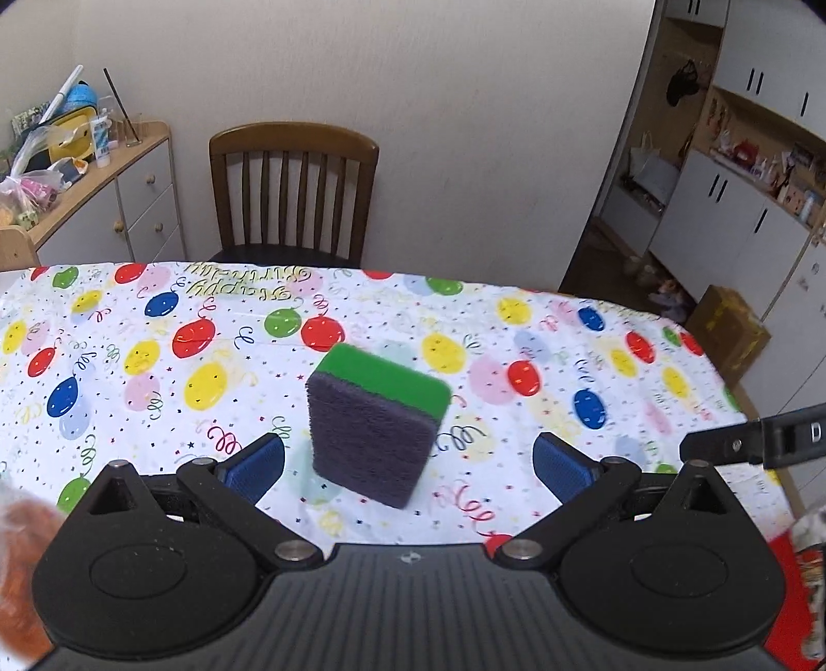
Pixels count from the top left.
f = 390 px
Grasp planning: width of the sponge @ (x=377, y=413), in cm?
7
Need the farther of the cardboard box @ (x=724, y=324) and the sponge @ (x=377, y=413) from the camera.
cardboard box
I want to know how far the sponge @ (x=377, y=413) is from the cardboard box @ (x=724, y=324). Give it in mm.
1845
